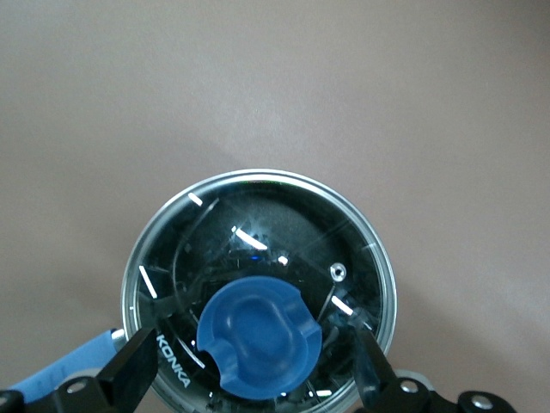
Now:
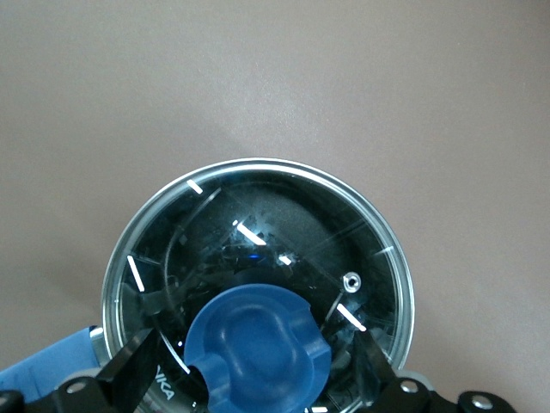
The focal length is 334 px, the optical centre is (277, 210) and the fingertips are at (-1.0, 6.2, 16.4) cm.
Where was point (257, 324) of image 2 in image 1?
[257, 312]
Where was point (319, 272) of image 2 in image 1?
[308, 264]
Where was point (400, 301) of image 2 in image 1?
[384, 288]
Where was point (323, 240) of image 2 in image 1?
[313, 238]
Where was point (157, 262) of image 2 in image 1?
[166, 270]
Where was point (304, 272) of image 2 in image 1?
[295, 266]
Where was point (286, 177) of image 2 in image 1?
[275, 185]
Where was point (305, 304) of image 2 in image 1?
[296, 291]
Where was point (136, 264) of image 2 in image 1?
[147, 273]
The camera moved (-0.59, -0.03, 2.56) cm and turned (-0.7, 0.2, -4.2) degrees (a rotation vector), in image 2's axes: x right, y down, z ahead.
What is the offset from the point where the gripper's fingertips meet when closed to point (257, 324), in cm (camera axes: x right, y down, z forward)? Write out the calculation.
Match in image 1: (257, 312)
Lens distortion: small
Without the rotation = (257, 312) rotated by (0.7, -0.2, 4.2) degrees = (249, 306)
Shift in y = 306 - 324 = -18 px
Pixels from centre = 306 - 210 = 96 px
Depth = (focal length × move down - pixels from centre × move ahead) / shift = (334 × (-0.03) - 96 × 2.56) / (-18) = (-10.02 - 245.76) / (-18) = -255.78 / (-18) = 14.2 cm
Right of the camera = (x - centre x) × depth / focal length = (257 - 277) × 14.2 / 334 = -0.9 cm
Down from the camera = (y - centre y) × depth / focal length = (324 - 210) × 14.2 / 334 = 4.8 cm
Offset = (right, down, depth) - fingertips = (-0.9, 4.8, 14.2) - (-1.0, 6.2, 16.4) = (0.1, -1.4, -2.2) cm
Between the fingers? maybe
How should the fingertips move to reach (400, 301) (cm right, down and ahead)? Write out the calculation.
Match in image 1: (384, 288)
Lens distortion: small
Without the rotation = (384, 288) rotated by (0.7, -0.2, 4.2) degrees = (377, 291)
Shift in x = 377 - 400 = -23 px
Pixels from centre = 377 - 277 = 100 px
Depth = (focal length × move right - pixels from centre × move ahead) / shift = (334 × (-0.59) - 100 × 2.56) / (-23) = (-197.06 - 256) / (-23) = -453.06 / (-23) = 19.7 cm
Right of the camera = (x - centre x) × depth / focal length = (400 - 277) × 19.7 / 334 = 7.3 cm
Down from the camera = (y - centre y) × depth / focal length = (301 - 210) × 19.7 / 334 = 5.4 cm
Offset = (right, down, depth) - fingertips = (7.3, 5.4, 19.7) - (-1.0, 6.2, 16.4) = (8.3, -0.8, 3.3) cm
Between the fingers? no
